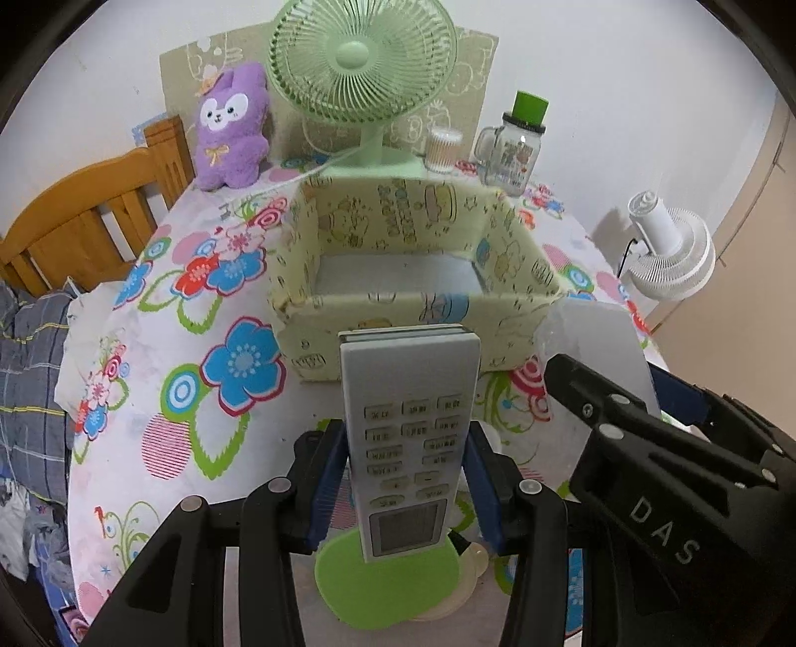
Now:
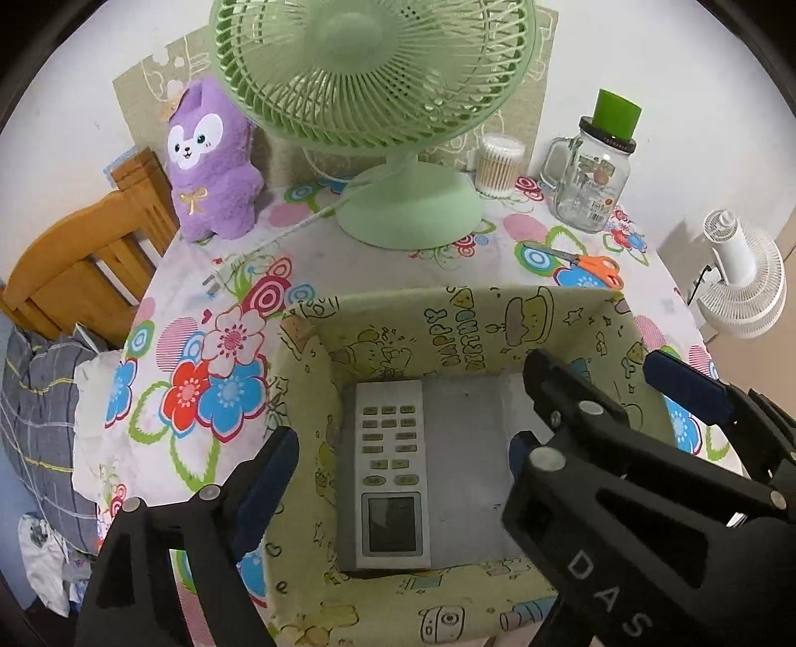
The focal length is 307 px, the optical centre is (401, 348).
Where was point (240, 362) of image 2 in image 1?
[244, 252]
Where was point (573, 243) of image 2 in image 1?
hidden
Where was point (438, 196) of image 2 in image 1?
[395, 165]
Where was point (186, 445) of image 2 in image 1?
[192, 304]
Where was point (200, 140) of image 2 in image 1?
[230, 110]
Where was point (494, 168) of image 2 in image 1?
[438, 150]
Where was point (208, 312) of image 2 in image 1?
[220, 228]
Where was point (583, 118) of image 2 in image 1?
[505, 113]
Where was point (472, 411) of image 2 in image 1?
[409, 271]
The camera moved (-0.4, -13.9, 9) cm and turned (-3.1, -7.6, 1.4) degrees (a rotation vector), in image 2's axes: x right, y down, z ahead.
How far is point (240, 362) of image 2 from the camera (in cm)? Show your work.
Same point in image 1: (244, 252)
Lens distortion: too large to triangulate
Depth ~ 24.1 cm
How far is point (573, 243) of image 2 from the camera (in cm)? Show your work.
Same point in image 1: hidden, so can't triangulate
Depth ~ 31.1 cm
